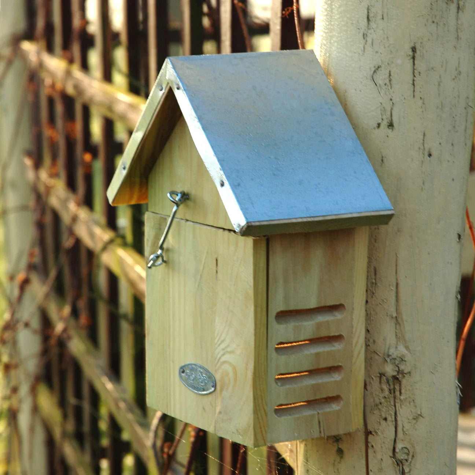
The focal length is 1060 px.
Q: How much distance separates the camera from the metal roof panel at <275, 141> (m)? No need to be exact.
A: The metal roof panel at <275, 141> sits about 0.55 m away.
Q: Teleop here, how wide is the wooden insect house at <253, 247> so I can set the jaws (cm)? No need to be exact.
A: That'd be about 13 cm.
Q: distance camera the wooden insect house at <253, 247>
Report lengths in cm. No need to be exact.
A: That's 56 cm.
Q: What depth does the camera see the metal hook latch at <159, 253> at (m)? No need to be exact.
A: 0.61 m or so.
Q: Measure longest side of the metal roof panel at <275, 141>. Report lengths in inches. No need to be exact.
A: It's 6 in long.
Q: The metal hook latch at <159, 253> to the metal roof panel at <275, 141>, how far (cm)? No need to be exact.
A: I get 11 cm.
